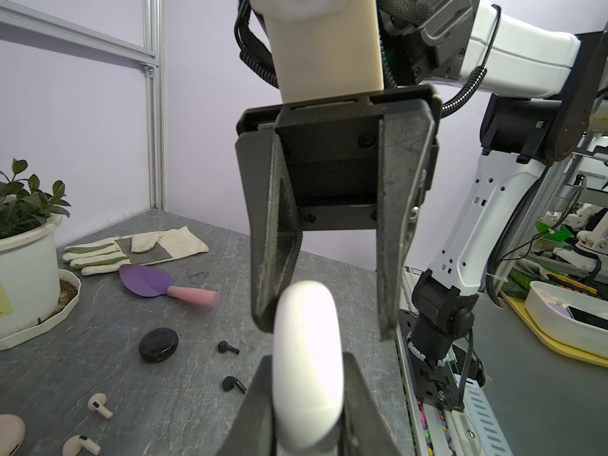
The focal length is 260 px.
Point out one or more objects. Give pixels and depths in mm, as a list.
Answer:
- purple trowel (147,280): 480 mm
- work glove (137,249): 556 mm
- black case (158,344): 361 mm

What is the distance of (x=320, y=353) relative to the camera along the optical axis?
69mm

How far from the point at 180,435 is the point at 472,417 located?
15.66 inches

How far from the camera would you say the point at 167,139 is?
0.77 m

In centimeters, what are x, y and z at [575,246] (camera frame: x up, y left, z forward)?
(-6.8, -108.5, 103.0)

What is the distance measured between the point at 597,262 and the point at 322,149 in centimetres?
138.0

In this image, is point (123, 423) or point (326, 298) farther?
point (123, 423)

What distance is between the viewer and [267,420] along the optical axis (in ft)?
0.22

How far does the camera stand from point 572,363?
0.53 metres

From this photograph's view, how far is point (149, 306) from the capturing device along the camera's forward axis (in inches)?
17.26

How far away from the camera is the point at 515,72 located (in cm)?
26.4

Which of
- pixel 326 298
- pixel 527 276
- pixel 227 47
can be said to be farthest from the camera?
pixel 527 276

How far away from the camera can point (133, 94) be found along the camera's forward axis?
2.170 feet

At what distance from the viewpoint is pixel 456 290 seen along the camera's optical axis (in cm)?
38.1

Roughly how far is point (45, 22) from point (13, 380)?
0.52 m

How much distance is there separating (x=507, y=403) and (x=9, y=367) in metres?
0.70

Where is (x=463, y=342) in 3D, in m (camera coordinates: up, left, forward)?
(-0.213, -0.316, 0.513)

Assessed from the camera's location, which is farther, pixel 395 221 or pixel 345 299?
pixel 345 299
